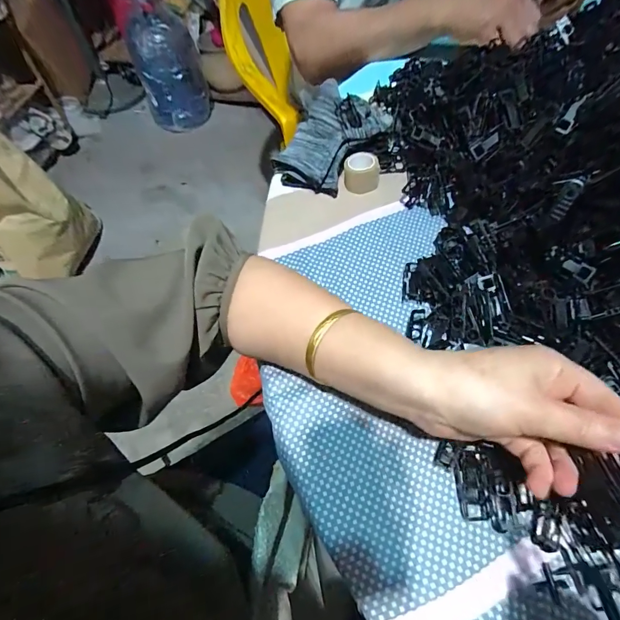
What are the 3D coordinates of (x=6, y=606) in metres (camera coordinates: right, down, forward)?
(-0.148, 0.146, 0.181)

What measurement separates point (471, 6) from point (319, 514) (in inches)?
25.97

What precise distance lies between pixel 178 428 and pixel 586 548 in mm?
1074

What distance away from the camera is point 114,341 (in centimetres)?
23.5

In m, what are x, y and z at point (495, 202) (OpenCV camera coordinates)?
(0.178, -0.100, 0.353)

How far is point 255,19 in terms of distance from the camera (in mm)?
1157

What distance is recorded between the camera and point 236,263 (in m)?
0.289

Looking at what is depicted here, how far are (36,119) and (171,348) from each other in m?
2.198

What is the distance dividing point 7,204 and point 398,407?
1.483m

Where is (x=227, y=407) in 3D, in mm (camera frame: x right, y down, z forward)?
(-245, 300, 1118)

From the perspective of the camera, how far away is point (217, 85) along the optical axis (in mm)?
2199

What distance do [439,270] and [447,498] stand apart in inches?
7.53

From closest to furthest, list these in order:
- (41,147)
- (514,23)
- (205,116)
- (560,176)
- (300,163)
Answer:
(560,176) < (300,163) < (514,23) < (41,147) < (205,116)

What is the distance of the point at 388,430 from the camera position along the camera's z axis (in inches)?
10.58

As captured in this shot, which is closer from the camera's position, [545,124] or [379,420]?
[379,420]

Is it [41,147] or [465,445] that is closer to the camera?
[465,445]

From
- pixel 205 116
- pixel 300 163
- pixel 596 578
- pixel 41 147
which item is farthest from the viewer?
pixel 205 116

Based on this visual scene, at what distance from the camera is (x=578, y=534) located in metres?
0.214

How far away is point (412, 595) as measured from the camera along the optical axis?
209 mm

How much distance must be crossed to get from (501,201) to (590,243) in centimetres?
9.0

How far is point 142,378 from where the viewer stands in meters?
0.244

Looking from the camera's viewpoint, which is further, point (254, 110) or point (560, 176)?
point (254, 110)

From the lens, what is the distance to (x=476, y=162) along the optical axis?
366mm
